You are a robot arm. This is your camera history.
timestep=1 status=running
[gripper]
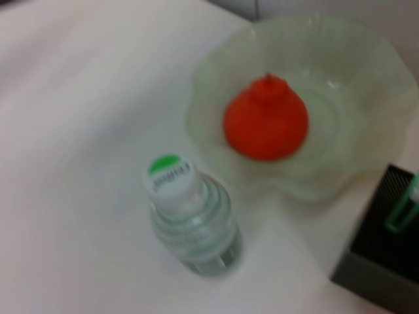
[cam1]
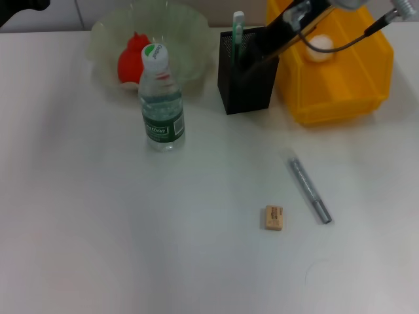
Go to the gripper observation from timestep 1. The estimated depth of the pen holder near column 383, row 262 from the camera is 246 millimeters.
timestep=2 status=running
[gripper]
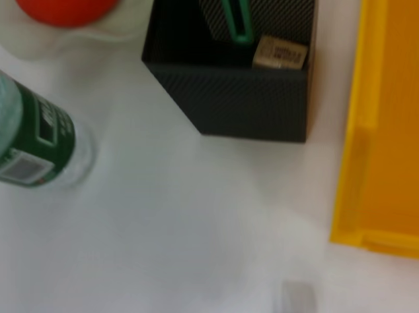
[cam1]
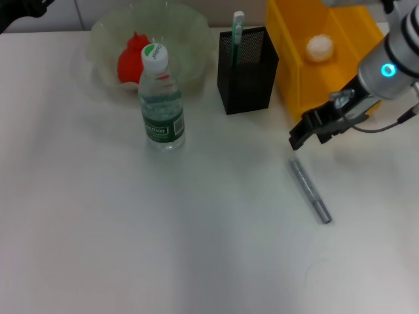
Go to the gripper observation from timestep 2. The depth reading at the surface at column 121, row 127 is 288 millimeters.
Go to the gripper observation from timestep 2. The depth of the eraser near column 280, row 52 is 255 millimeters.
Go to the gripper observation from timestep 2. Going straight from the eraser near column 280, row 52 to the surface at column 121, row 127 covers 122 millimeters.
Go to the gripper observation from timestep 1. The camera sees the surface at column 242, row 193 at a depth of 398 millimeters.
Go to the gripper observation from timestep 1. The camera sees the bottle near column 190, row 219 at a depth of 251 millimeters.
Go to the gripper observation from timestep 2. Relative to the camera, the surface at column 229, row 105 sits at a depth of 208 millimeters.
